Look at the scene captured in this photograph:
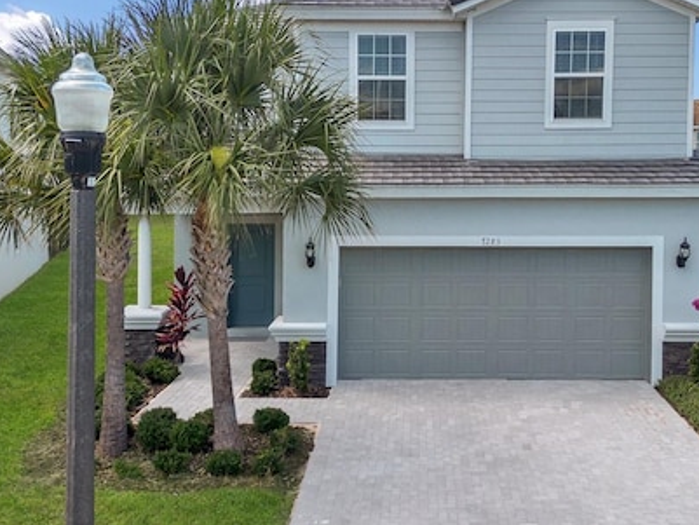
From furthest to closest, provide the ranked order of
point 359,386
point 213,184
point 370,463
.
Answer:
point 359,386, point 370,463, point 213,184

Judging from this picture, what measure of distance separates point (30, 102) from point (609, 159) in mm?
8118

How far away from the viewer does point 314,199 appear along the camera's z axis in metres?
9.05

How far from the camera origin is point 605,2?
12407 mm

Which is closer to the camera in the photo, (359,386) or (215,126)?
(215,126)

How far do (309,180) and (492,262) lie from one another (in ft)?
15.0

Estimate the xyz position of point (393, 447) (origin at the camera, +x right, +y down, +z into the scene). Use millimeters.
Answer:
(505, 2119, 9610)

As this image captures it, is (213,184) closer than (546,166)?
Yes

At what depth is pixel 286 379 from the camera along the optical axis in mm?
12274

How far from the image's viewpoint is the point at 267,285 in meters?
15.9

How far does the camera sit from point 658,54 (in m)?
12.3

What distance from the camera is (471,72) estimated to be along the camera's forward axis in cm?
1270

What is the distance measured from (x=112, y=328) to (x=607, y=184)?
6974 millimetres

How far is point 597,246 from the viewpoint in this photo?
12.1 m

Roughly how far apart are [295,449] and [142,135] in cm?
377

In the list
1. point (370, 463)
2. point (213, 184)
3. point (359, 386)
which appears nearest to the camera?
point (213, 184)

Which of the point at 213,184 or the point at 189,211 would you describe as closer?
the point at 213,184

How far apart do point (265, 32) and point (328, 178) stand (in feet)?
5.26

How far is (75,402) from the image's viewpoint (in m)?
4.84

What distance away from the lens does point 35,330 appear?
15.9m

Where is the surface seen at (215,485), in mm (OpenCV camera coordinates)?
(-1304, 2187, 8386)

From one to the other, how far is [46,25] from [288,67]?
2.46 meters

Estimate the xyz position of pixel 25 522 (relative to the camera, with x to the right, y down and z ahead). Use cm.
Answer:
(-278, 224, 754)
